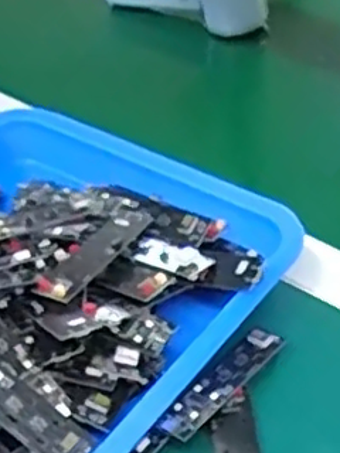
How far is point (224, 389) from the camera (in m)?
0.429
